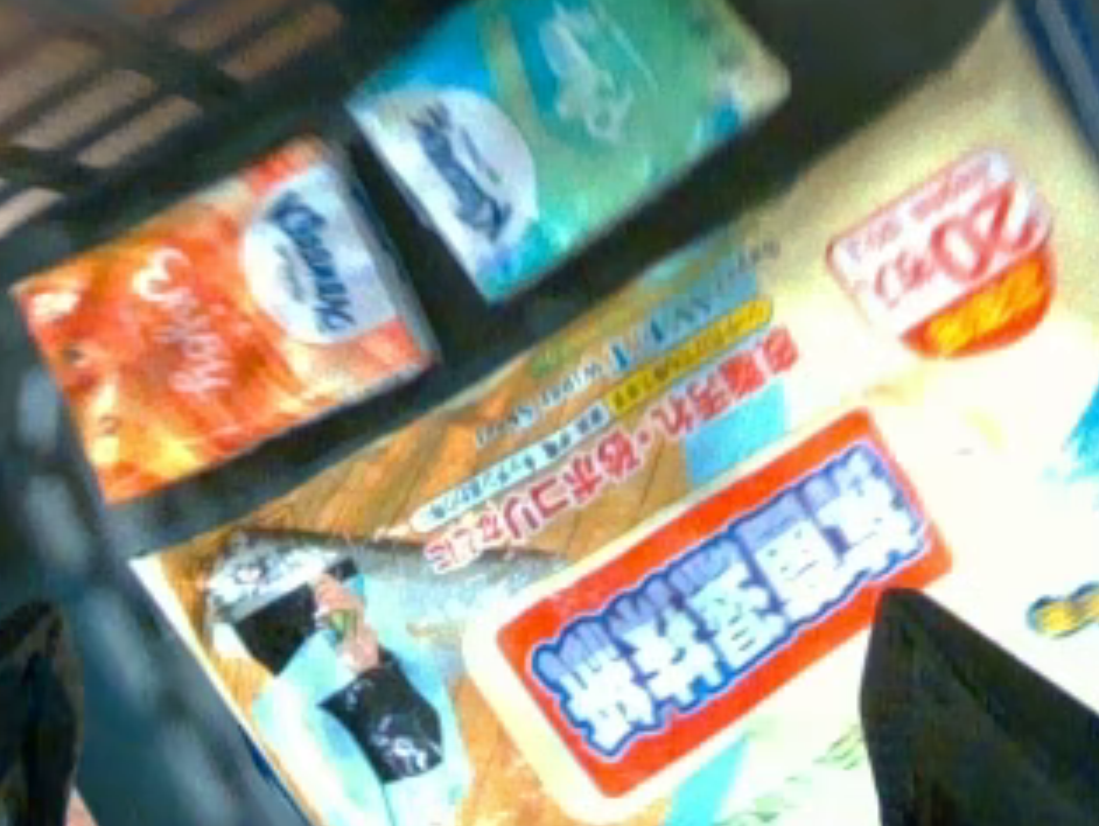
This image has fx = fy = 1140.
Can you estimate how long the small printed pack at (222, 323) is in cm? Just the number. 7.3
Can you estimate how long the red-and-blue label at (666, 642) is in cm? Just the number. 8.3
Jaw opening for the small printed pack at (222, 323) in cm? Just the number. 5.0
